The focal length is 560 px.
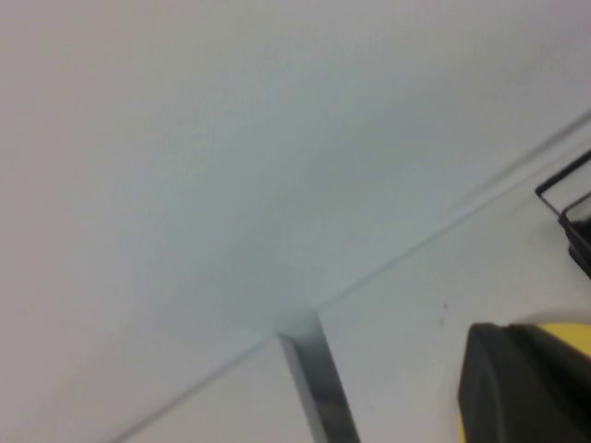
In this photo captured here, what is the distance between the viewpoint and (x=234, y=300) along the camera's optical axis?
65.6cm

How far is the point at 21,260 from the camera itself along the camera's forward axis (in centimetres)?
52.1

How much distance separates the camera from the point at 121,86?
0.425m

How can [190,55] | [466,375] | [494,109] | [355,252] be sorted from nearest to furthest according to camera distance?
[466,375]
[190,55]
[494,109]
[355,252]

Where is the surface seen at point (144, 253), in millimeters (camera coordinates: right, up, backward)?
(-146, -19, -554)

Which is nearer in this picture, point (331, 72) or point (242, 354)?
point (331, 72)

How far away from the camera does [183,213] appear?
529 mm

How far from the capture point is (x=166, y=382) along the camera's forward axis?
753mm

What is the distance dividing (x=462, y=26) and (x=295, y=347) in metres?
0.474

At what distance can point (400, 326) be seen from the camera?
2.141ft

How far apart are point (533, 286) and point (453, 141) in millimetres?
173

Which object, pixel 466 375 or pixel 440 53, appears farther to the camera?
pixel 440 53

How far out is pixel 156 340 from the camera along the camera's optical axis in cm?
67.0

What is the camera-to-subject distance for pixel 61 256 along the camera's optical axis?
0.526m

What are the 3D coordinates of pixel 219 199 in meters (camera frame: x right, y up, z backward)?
(-0.069, 0.032, -0.528)

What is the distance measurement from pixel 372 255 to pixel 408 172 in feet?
0.438

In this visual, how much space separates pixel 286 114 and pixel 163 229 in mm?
164
